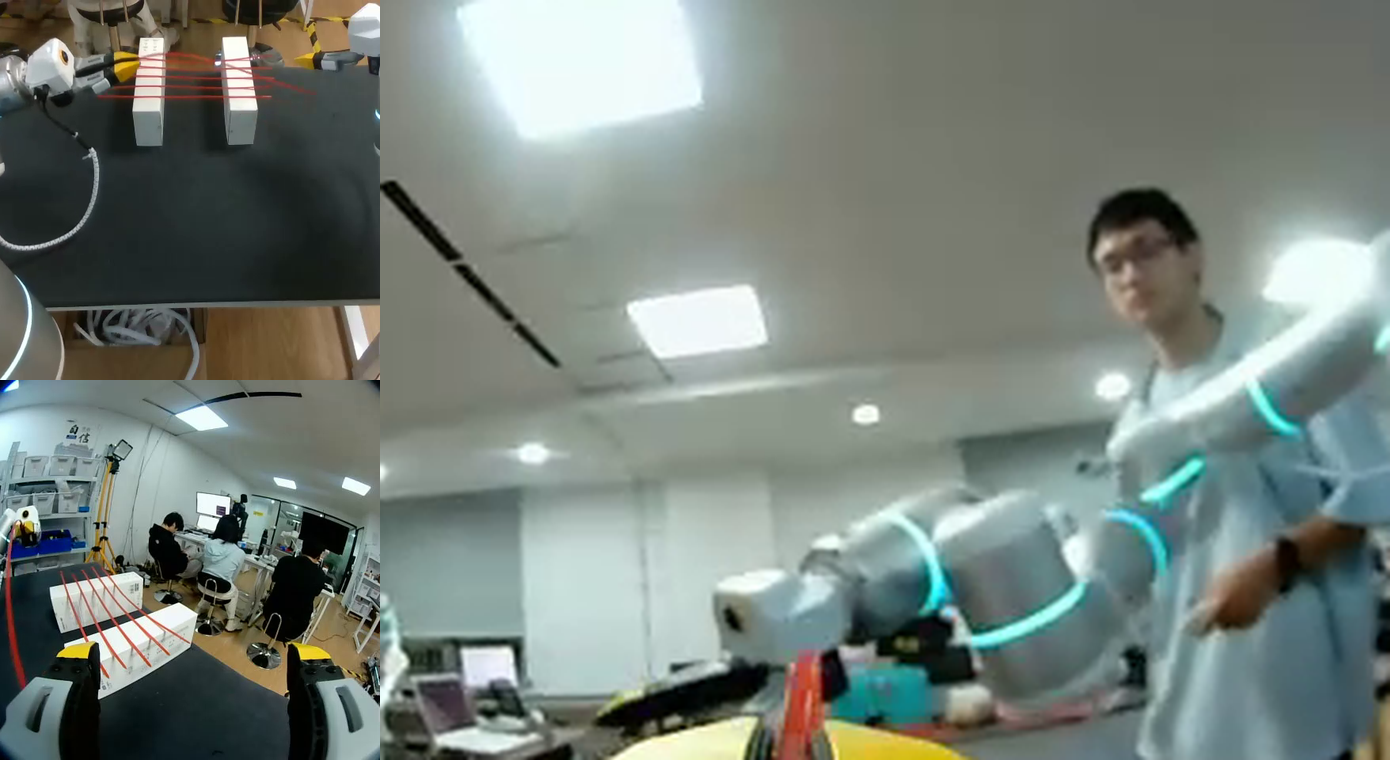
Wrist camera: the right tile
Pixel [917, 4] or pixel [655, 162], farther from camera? pixel [655, 162]
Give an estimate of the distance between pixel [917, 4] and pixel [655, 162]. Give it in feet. 3.3
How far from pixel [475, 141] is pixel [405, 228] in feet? 2.0
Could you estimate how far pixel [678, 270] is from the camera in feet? 9.5
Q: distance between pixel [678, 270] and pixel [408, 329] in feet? 4.6
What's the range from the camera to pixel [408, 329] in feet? 9.3
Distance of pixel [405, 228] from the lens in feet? 7.2
